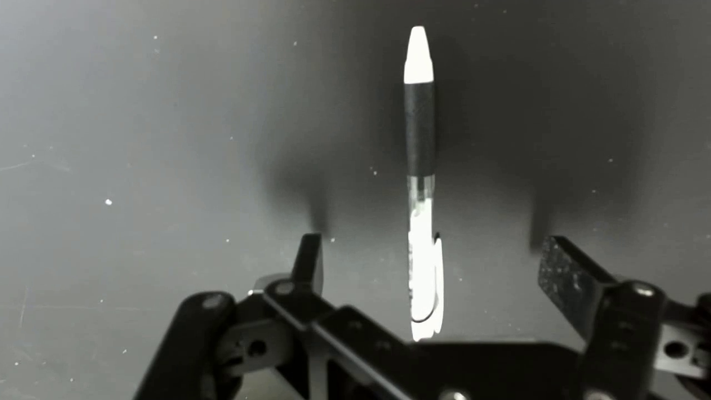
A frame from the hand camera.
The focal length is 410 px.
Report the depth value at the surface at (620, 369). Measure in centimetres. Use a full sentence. The camera is separated from the surface at (620, 369) by 7.7 centimeters.
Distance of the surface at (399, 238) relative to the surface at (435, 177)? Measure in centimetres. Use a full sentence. The 3D distance between the surface at (435, 177) and the surface at (399, 238) comes to 3.0 centimeters.
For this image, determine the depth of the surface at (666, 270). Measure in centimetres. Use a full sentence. The distance between the lens and the surface at (666, 270) is 17.3 centimeters.
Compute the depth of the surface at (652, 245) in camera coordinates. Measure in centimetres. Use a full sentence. The camera is separated from the surface at (652, 245) by 17.0 centimeters.
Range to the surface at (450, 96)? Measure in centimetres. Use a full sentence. Seen from the camera, the surface at (450, 96) lies at a depth of 15.6 centimeters.
